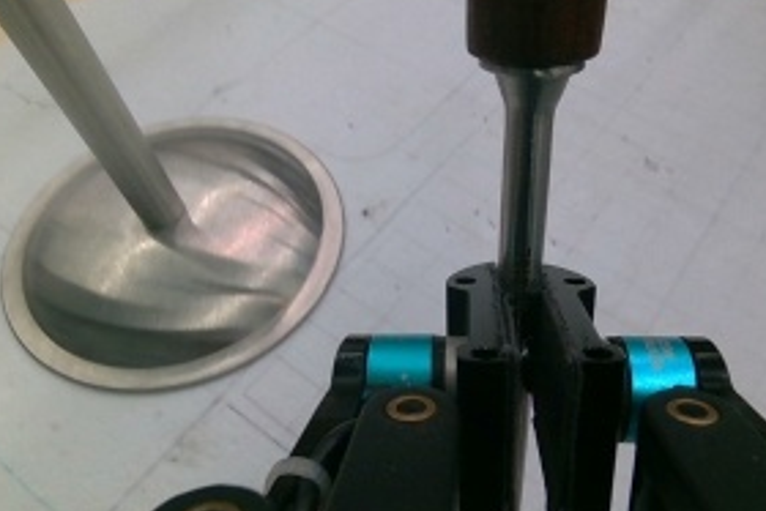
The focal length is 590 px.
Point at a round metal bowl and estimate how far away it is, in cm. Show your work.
Position in the image: (143, 310)
Opposite edges: (12, 327), (336, 188)
Span in the image = sqrt((336 - 12)^2 + (327 - 188)^2) = 353 px
Actual span: about 14.5 cm
Depth = focal length * actual span / span in the image = 590 * 14.5 / 353 = 24.2 cm
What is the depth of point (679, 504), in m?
0.060
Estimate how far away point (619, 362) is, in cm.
7.6
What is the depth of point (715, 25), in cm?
37.1
